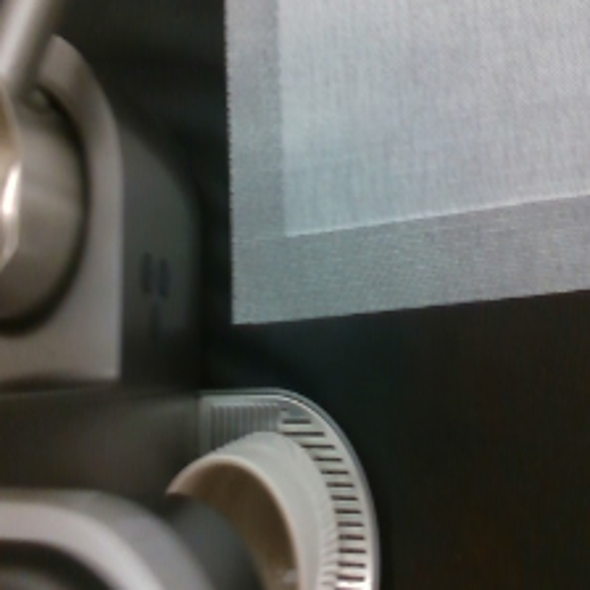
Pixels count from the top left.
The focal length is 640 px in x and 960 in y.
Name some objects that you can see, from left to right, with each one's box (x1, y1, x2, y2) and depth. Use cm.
1. silver coffee machine: [0, 0, 200, 390]; 36.1 cm
2. white cup: [169, 432, 337, 590]; 35.4 cm
3. white cloth napkin: [227, 0, 590, 321]; 46.4 cm

